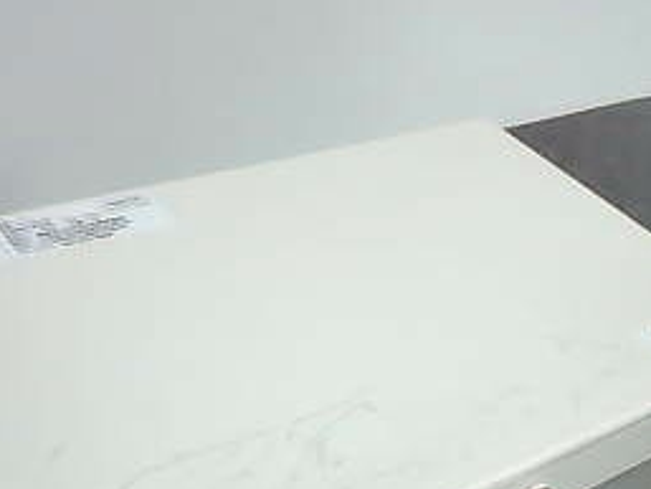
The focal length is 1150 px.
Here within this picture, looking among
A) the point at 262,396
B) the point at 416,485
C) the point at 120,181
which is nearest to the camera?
the point at 416,485

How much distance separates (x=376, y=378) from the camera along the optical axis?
0.39 meters

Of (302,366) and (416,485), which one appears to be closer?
(416,485)

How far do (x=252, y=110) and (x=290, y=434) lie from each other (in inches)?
20.35

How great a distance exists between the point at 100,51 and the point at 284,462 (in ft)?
1.54

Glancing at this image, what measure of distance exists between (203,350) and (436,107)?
604mm

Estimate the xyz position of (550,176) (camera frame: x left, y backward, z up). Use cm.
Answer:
(-10.4, -53.3, 3.3)

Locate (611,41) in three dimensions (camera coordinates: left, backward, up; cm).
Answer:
(-26.2, -105.6, 18.7)

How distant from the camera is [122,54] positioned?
0.78 metres

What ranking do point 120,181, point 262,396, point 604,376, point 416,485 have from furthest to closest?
point 120,181 > point 604,376 > point 262,396 > point 416,485

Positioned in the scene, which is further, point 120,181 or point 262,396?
point 120,181

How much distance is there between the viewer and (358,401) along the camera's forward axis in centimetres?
38.0

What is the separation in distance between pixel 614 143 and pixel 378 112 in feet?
0.86

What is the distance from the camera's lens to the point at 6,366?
380 millimetres

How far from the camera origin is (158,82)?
0.80 meters

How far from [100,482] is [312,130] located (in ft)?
1.92

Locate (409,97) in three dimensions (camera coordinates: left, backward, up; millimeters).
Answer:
(-68, -941, 118)

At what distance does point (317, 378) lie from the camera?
38.8cm

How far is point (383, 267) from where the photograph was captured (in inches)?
17.78

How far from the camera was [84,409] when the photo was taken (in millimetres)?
365

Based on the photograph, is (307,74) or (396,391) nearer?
(396,391)

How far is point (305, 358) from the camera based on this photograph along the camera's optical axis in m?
0.40

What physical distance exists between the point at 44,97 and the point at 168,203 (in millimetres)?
309
